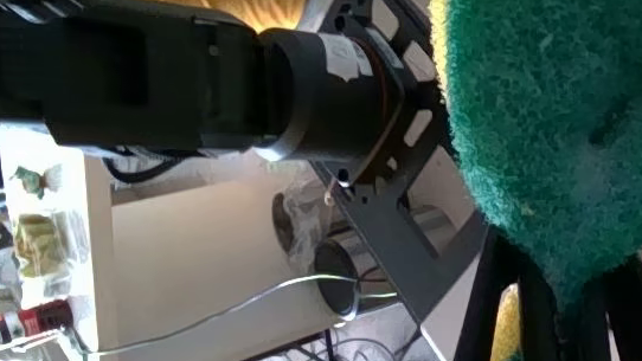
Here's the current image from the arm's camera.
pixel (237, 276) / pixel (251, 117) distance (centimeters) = 159.6
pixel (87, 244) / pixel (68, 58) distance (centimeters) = 117.6
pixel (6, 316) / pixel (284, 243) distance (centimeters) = 70.6
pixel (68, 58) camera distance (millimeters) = 409
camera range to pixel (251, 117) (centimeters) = 49.0
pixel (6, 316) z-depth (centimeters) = 177.1
